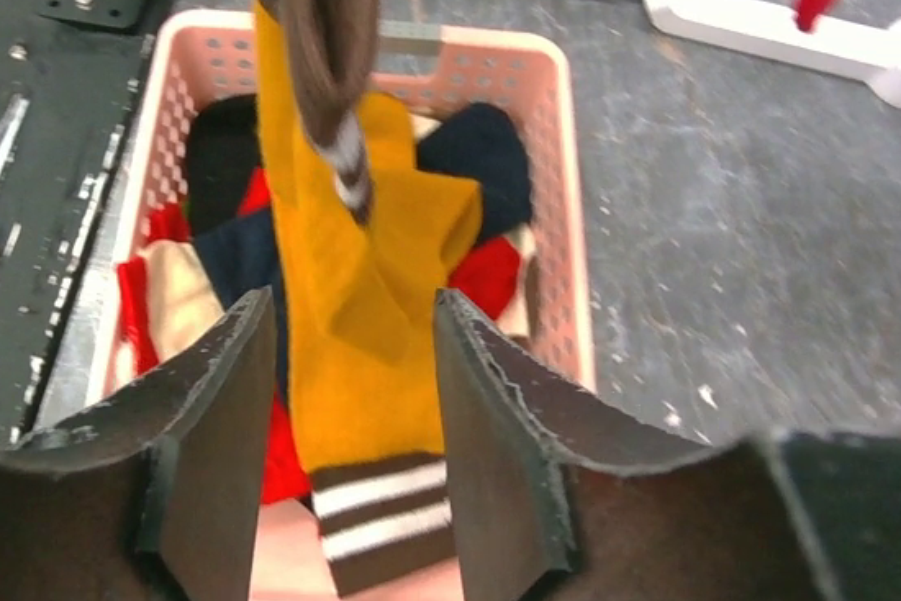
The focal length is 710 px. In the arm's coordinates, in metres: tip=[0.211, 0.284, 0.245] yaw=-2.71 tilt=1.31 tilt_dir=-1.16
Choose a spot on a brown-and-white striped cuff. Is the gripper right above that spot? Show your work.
Brown-and-white striped cuff: at (382, 506)
Going straight down, the gripper lands at: (324, 430)
Offset right in the picture ≈ 0.028 m
Offset up in the picture ≈ -0.032 m
Picture right, in the arm's axes = (cos(yaw), sin(yaw)) = (cos(-2.71), sin(-2.71)) = (-0.908, -0.418)
Picture up, in the arm's axes = (-sin(yaw), cos(yaw)) = (0.418, -0.908)
Move = offset right * picture right + offset up * picture up = 0.028 * (-0.908, -0.418) + (-0.032) * (0.418, -0.908) = (-0.039, 0.017) m
Goal = tip + move = (0.211, 0.284) + (-0.039, 0.017) = (0.172, 0.301) m
Distance to move = sqrt((-0.039)^2 + 0.017^2) = 0.043 m
Lined up (within 0.02 m)? 0.043 >= 0.02, so no
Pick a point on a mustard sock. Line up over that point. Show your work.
Mustard sock: at (362, 274)
Going straight down, the gripper lands at: (324, 430)
Offset right in the picture ≈ 0.017 m
Offset up in the picture ≈ 0.073 m
Picture right, in the arm's axes = (cos(yaw), sin(yaw)) = (cos(-2.71), sin(-2.71)) = (-0.908, -0.418)
Picture up, in the arm's axes = (-sin(yaw), cos(yaw)) = (0.418, -0.908)
Move = offset right * picture right + offset up * picture up = 0.017 * (-0.908, -0.418) + 0.073 * (0.418, -0.908) = (0.015, -0.073) m
Goal = tip + move = (0.211, 0.284) + (0.015, -0.073) = (0.226, 0.211) m
Distance to move = sqrt(0.015^2 + (-0.073)^2) = 0.075 m
Already lined up (within 0.02 m)? 0.075 >= 0.02, so no
